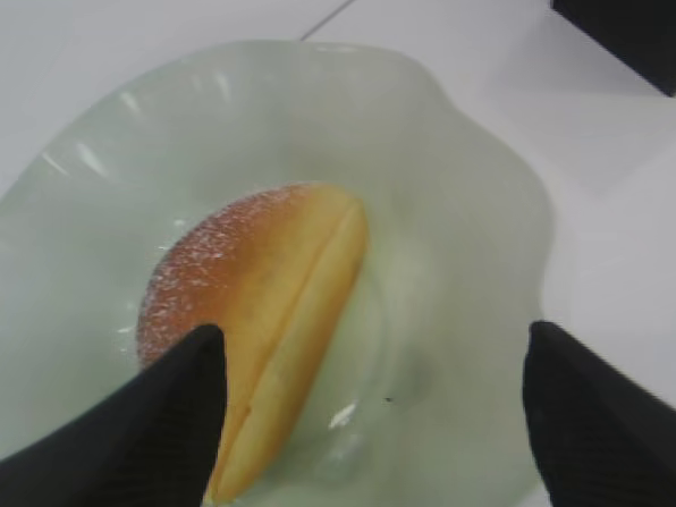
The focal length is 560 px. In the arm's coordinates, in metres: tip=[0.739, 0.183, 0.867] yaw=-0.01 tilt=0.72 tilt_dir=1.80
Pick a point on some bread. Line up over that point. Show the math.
Bread: at (267, 303)
Where the gripper would land: (422, 383)
Offset right in the picture ≈ -0.048 m
Offset up in the picture ≈ 0.025 m
Picture right, in the arm's axes = (cos(yaw), sin(yaw)) = (cos(-0.01), sin(-0.01)) = (1.000, -0.010)
Picture up, in the arm's axes = (-sin(yaw), cos(yaw)) = (0.010, 1.000)
Move = offset right × picture right + offset up × picture up = -0.048 × (1.000, -0.010) + 0.025 × (0.010, 1.000) = (-0.048, 0.025) m
Target = tip + move = (0.739, 0.183) + (-0.048, 0.025) = (0.691, 0.208) m
Distance to move = √((-0.048)² + 0.025²) = 0.054 m
Lined up to begin with (within 0.02 m)? 0.054 ≥ 0.02, so no
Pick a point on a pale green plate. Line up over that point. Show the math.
Pale green plate: at (466, 168)
Where the gripper would land: (422, 383)
Offset right in the picture ≈ 0.021 m
Offset up in the picture ≈ 0.084 m
Picture right, in the arm's axes = (cos(yaw), sin(yaw)) = (cos(-0.01), sin(-0.01)) = (1.000, -0.010)
Picture up, in the arm's axes = (-sin(yaw), cos(yaw)) = (0.010, 1.000)
Move = offset right × picture right + offset up × picture up = 0.021 × (1.000, -0.010) + 0.084 × (0.010, 1.000) = (0.022, 0.084) m
Target = tip + move = (0.739, 0.183) + (0.022, 0.084) = (0.761, 0.267) m
Distance to move = √(0.022² + 0.084²) = 0.087 m
Lined up to begin with (within 0.02 m)? 0.087 ≥ 0.02, so no
